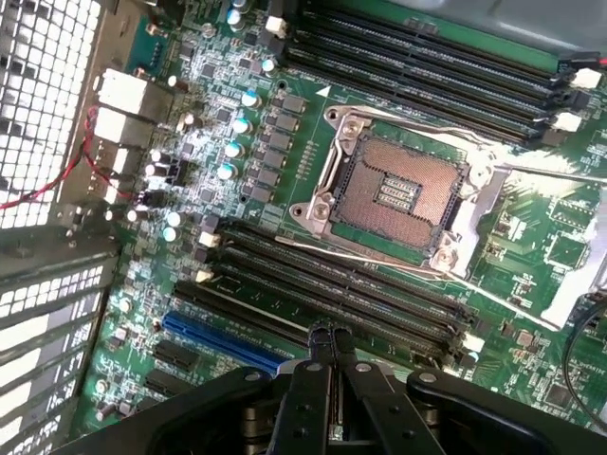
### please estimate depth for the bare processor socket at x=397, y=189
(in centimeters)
20.2 cm

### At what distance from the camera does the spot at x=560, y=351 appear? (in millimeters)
197 mm

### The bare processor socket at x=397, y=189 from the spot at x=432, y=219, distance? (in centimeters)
2.5 cm

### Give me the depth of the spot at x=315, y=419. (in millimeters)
79 mm

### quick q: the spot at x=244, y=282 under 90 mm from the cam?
No

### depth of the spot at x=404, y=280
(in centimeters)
20.6 cm

